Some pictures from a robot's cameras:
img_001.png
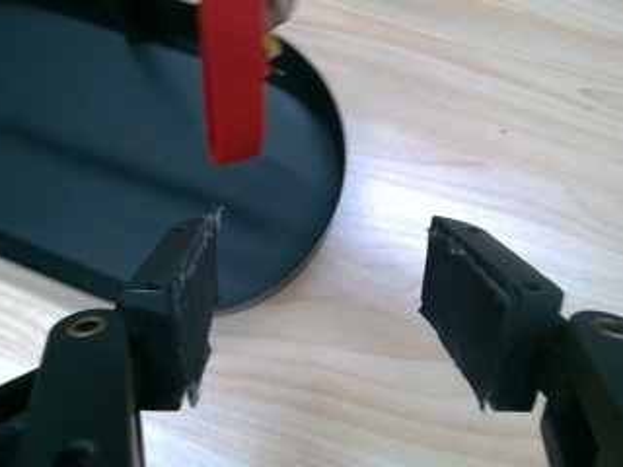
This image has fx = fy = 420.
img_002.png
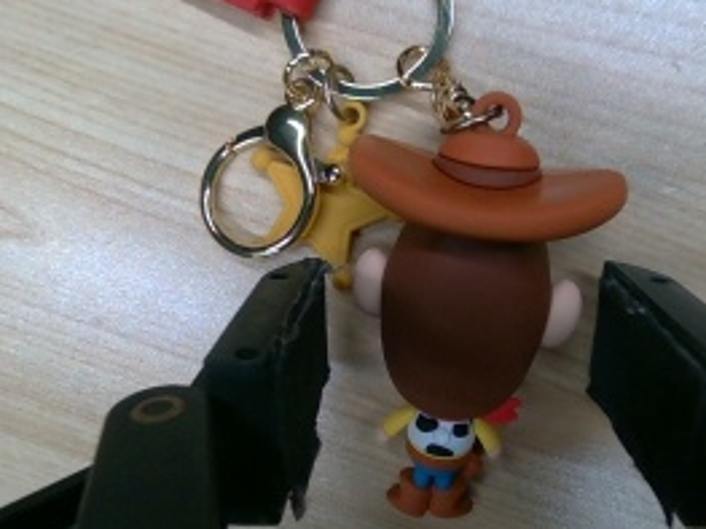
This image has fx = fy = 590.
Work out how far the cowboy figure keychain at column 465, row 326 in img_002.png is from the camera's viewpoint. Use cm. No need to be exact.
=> 8 cm or so.
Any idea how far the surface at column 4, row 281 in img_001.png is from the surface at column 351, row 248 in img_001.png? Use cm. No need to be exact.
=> About 18 cm.
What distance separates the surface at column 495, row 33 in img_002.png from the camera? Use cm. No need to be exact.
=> It's 10 cm away.
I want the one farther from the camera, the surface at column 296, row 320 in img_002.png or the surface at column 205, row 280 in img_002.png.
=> The surface at column 205, row 280 in img_002.png.
